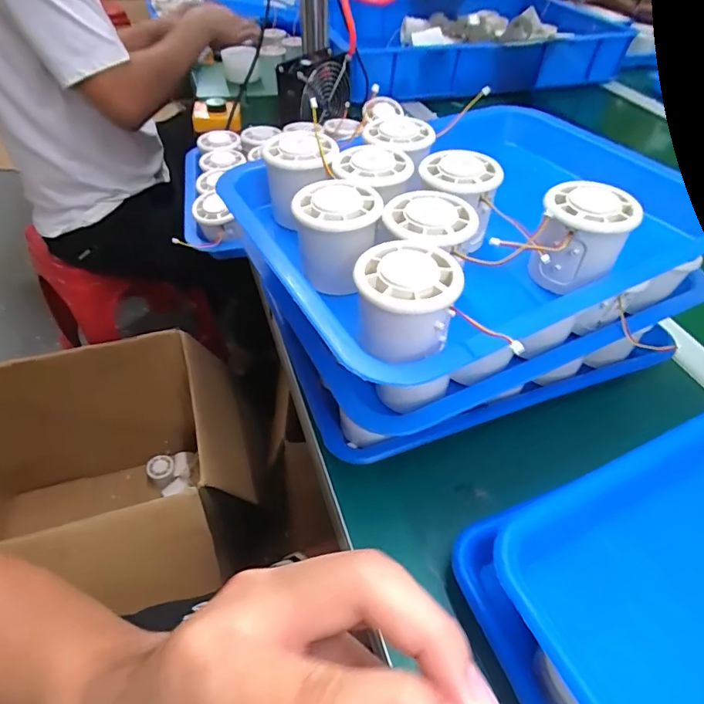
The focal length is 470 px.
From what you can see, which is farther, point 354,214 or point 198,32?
point 198,32

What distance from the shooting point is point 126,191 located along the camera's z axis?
912 mm

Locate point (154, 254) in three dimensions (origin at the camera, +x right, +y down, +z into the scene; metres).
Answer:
(-0.376, -0.186, 0.904)

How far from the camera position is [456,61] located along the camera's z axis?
0.895 m

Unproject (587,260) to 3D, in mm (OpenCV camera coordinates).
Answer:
(150, -58, 302)

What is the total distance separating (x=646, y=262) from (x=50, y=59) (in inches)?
32.60

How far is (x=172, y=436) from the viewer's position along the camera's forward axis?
109.3 centimetres

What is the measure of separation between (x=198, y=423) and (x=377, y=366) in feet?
3.079

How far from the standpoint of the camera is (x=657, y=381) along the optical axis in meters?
0.446

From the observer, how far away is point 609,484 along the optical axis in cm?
27.0

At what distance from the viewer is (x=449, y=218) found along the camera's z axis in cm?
28.5

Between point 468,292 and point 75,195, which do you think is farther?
point 75,195

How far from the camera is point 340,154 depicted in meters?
0.348

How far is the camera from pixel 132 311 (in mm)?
1477

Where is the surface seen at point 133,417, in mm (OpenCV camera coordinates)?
(-468, 139, 1015)

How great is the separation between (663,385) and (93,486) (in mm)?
1164

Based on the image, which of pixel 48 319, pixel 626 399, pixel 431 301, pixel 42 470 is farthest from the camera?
pixel 48 319

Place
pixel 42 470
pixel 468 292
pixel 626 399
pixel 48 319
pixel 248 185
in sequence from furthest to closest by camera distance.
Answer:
pixel 48 319, pixel 42 470, pixel 626 399, pixel 248 185, pixel 468 292

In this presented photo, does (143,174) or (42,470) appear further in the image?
(42,470)

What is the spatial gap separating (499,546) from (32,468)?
108.0 centimetres

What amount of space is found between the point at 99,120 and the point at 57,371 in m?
0.452

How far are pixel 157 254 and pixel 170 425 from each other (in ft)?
1.277

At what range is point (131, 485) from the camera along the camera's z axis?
1142mm
